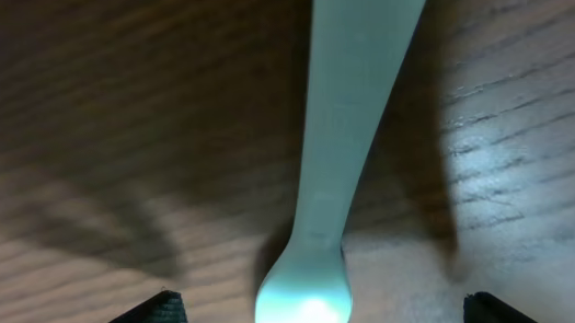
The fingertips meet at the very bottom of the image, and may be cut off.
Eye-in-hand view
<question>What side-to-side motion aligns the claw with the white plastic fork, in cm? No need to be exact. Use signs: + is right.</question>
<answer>1</answer>
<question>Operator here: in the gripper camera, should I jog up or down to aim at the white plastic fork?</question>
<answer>up</answer>
